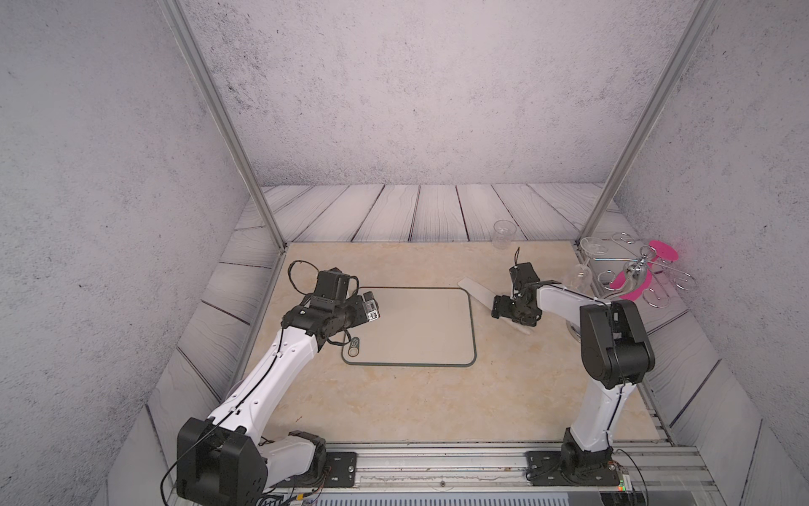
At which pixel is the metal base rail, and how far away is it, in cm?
(645, 466), 75.7 cm
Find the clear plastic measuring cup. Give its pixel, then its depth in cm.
(504, 230), 122.1 cm
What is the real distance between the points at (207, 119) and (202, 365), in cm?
65.3
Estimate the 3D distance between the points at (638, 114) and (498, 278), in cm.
62.4
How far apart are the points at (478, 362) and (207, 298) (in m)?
0.758
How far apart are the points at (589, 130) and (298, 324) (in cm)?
96.0
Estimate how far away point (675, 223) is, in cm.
83.0
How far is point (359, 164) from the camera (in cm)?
102.8
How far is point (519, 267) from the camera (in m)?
0.841
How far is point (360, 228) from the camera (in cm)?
122.2
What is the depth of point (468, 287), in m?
1.099
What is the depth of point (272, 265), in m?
1.232
